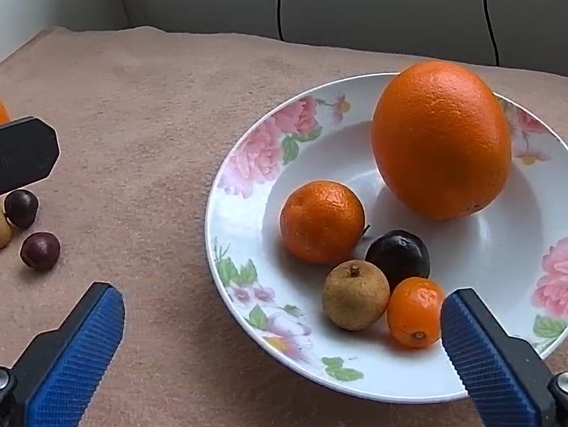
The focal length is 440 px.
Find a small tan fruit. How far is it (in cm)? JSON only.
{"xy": [356, 289], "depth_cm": 15.5}
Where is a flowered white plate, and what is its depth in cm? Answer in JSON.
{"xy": [525, 254], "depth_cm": 17.1}
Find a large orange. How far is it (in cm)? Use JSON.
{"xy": [439, 129], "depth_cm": 16.8}
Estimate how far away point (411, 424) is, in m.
0.141
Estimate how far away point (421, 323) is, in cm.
14.4
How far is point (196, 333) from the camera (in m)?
0.186
